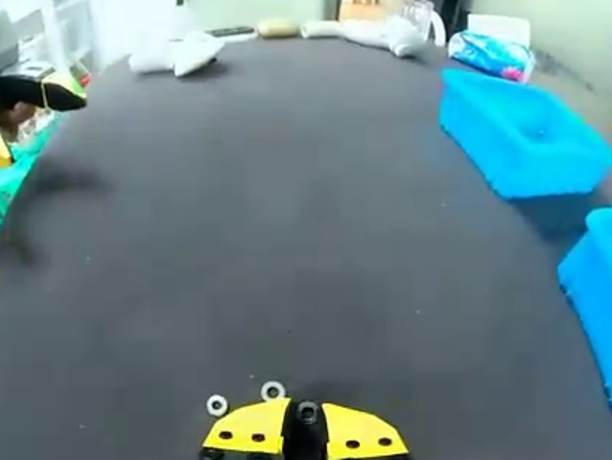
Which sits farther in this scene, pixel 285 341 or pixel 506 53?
pixel 506 53

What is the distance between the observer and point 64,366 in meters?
0.115

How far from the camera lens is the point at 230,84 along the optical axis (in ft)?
1.007

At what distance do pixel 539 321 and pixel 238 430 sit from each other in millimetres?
167

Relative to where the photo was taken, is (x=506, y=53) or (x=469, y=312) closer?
(x=469, y=312)

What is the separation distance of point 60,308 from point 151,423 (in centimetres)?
8.9

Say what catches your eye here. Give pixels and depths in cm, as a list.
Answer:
- dark matte tabletop (264,229): 17.7 cm

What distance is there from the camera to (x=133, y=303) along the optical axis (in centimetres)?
14.2

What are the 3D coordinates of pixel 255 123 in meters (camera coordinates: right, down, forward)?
(-0.041, -0.089, 0.251)

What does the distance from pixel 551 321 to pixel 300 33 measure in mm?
497

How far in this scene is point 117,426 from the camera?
0.101 m

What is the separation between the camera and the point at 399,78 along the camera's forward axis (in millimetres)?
337

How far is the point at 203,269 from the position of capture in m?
0.158

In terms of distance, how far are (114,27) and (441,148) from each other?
181.0 centimetres

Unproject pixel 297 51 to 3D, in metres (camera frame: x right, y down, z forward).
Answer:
(-0.012, -0.245, 0.385)

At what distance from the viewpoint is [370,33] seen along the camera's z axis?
1.349 feet

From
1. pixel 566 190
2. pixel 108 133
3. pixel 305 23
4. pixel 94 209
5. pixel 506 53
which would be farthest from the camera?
pixel 305 23

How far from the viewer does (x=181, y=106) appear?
275 millimetres
